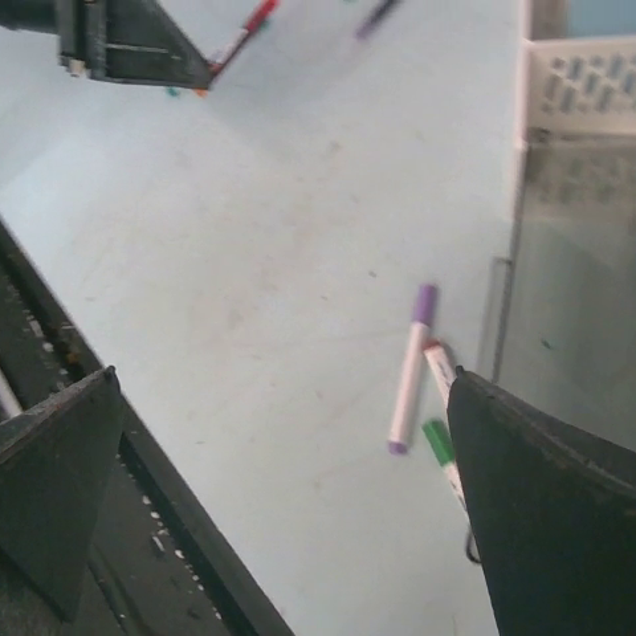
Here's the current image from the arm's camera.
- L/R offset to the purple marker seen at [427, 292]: right by 10.1 cm
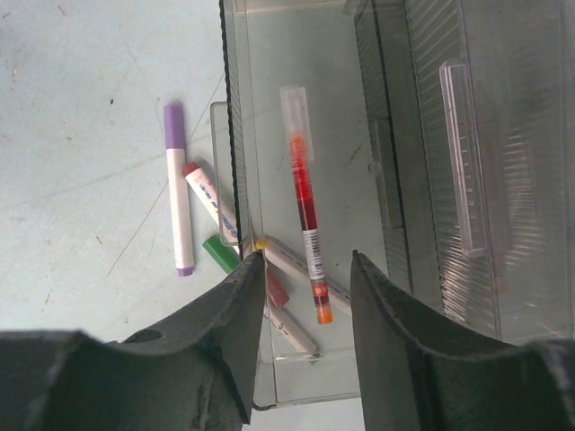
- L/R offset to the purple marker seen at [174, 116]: left by 9.5 cm
